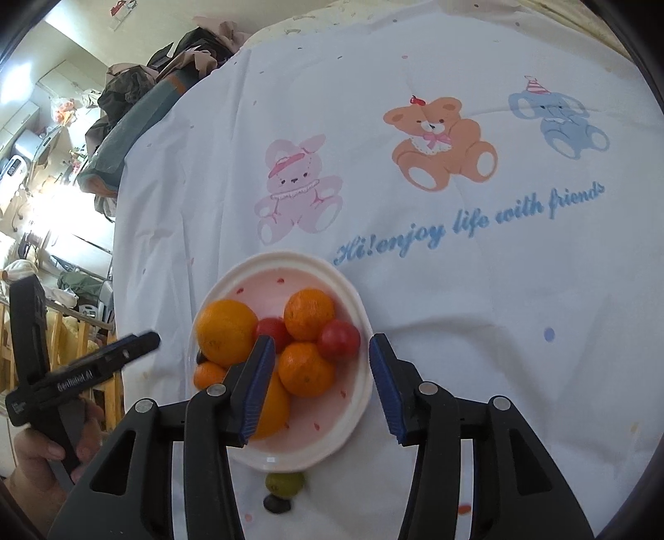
<question>If the robot picked up the pink rabbit and set it down at the white cloth at <538, 310>, would the object move farther from the camera or closer to the camera?</question>
<answer>Closer.</answer>
<question>Is the red tomato at <337, 344> narrow enough to fit between the fingers when they open to 70 millimeters?</question>
<answer>Yes.</answer>
<question>Where is the pink rabbit vertically in the frame compared to the red tomato at <337, 344>, up or down?</question>
<answer>Up.</answer>
<question>If the red tomato at <337, 344> is the reference, is the pink rabbit farther from the camera or closer?</question>
<answer>Farther.</answer>
<question>On the screen, to get to the white cloth at <538, 310>, which vertical direction does the pink rabbit need to take?</question>
<answer>Down.</answer>
<question>Horizontal direction for moving the white cloth at <538, 310> to the pink rabbit? (left/right)</question>
<answer>Left.</answer>
<question>in the image, relative to the white cloth at <538, 310>, is the red tomato at <337, 344> left or right?</question>
<answer>Left.</answer>
